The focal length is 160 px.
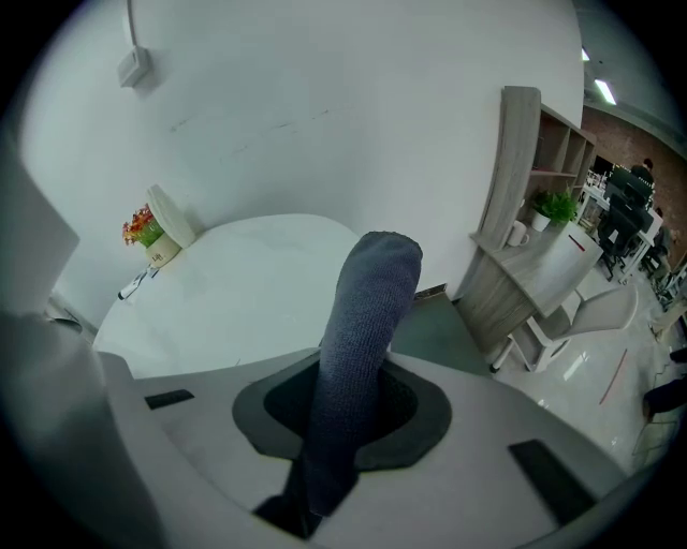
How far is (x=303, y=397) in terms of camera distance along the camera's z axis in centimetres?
7.3

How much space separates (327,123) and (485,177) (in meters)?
0.57

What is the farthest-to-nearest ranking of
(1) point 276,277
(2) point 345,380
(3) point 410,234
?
(3) point 410,234 > (1) point 276,277 > (2) point 345,380

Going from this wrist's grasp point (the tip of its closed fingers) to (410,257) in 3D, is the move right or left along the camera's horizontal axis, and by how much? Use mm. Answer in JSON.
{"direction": "right", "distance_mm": 50}

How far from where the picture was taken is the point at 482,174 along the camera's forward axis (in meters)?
0.42

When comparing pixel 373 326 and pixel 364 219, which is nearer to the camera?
pixel 373 326

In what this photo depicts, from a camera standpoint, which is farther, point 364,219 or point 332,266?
point 364,219

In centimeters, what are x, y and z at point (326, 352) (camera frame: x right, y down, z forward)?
(-1.1, 4.4, 8.3)

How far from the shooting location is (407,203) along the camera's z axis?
485 mm

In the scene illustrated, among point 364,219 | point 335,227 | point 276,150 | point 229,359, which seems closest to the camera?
point 229,359

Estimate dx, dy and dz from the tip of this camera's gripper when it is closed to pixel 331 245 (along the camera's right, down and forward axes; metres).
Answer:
(-0.015, -0.091, 0.118)

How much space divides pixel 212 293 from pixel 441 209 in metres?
0.68

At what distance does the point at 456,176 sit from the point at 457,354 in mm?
845

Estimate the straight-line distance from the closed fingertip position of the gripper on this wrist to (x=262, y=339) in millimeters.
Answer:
85

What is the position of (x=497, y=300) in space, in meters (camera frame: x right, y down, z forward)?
(0.740, 0.142, 0.622)

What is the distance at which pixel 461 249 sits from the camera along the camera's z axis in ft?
2.22

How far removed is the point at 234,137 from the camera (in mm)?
281

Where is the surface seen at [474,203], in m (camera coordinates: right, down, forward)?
(0.498, -0.269, 0.507)

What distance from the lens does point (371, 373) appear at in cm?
7.6

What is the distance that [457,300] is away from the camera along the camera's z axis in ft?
3.38

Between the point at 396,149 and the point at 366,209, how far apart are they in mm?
194

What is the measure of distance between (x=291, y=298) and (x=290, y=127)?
0.40 m

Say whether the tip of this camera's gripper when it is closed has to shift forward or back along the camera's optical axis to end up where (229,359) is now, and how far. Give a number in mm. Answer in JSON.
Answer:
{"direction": "forward", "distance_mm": 24}

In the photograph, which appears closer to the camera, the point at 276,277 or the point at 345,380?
the point at 345,380

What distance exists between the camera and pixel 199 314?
0.18 meters

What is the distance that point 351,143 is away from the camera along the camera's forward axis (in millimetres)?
345

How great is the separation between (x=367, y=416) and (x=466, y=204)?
706mm
